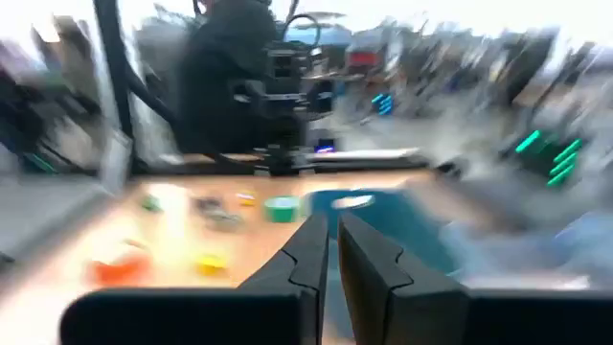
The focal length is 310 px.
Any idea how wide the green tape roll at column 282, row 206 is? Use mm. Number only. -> 63
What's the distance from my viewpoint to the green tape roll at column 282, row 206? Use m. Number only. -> 0.537
